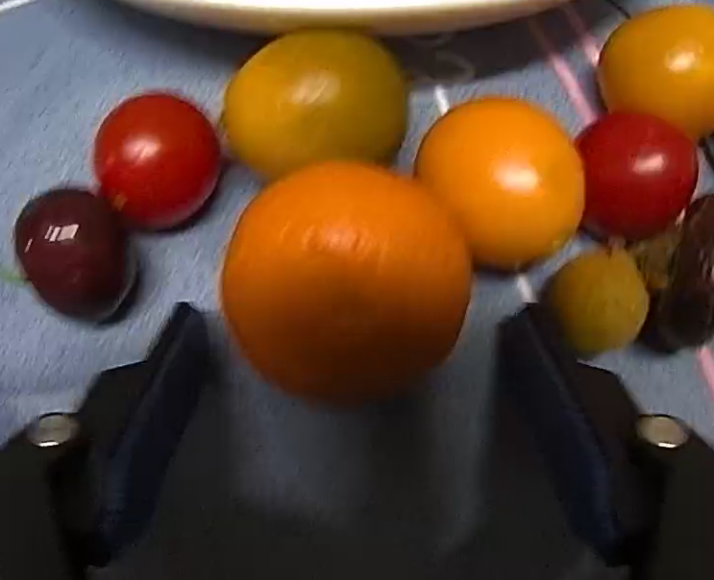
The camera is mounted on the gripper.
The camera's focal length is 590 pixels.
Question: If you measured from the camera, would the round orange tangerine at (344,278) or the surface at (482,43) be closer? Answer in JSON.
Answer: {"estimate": "round orange tangerine at (344,278)"}

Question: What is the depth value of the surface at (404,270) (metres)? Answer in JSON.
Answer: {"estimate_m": 0.096}

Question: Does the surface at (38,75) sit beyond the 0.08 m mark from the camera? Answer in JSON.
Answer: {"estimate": true}

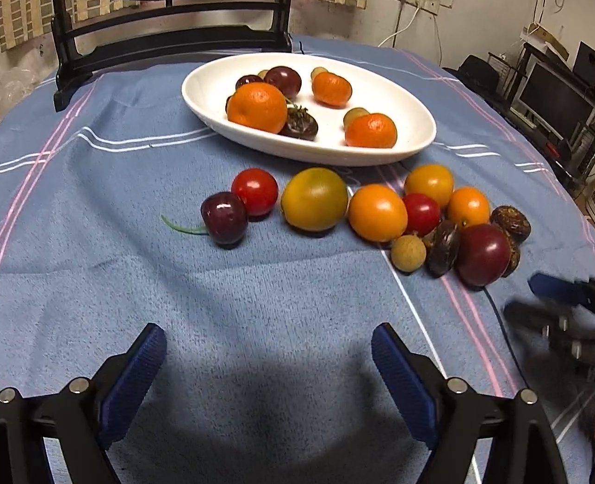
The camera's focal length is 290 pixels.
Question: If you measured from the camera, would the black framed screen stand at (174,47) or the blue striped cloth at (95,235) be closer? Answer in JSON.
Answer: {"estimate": "blue striped cloth"}

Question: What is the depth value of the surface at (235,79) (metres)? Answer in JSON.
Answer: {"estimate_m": 0.290}

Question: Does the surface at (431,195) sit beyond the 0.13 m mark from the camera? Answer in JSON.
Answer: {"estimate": true}

